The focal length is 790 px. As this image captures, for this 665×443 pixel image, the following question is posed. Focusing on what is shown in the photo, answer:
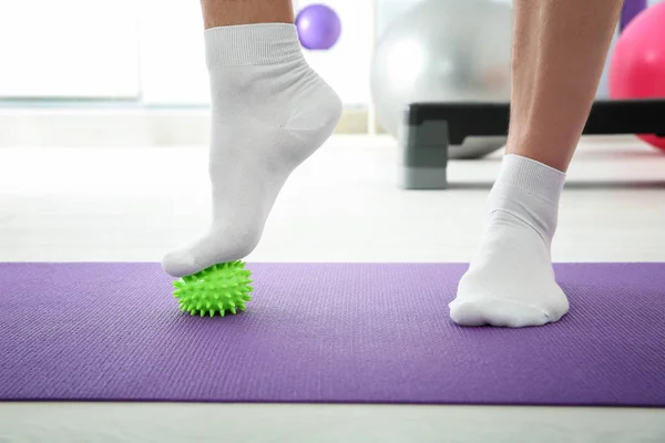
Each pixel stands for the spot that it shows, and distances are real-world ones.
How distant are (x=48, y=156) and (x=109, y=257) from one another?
251 centimetres

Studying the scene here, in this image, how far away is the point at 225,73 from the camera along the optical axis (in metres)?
0.99

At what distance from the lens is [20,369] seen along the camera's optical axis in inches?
30.3

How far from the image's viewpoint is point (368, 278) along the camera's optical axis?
1193 mm

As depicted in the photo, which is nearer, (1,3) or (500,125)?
(500,125)

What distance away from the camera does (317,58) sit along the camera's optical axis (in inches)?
187

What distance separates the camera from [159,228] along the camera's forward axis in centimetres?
176

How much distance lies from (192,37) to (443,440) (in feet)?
14.0

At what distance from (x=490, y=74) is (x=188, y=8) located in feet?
7.40

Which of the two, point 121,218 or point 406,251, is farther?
point 121,218

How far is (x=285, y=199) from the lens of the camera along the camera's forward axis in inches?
88.1

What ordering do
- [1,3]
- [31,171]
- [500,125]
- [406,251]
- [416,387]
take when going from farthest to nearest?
[1,3]
[31,171]
[500,125]
[406,251]
[416,387]

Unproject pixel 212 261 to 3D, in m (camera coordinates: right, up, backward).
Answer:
(-0.15, -0.05, -0.97)

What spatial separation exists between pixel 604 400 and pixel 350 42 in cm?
429

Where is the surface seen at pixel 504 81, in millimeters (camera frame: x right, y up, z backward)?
(665, 541, -3037)

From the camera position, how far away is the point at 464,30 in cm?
302

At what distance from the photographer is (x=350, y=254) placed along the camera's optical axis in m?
1.44

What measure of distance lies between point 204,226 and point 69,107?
315 cm

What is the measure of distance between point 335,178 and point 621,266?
5.10 feet

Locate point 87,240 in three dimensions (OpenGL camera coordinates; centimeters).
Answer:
(-50, -4, -161)

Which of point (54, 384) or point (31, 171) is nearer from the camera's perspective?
point (54, 384)

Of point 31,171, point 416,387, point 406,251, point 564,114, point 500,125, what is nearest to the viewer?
point 416,387

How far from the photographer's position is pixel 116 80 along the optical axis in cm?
458
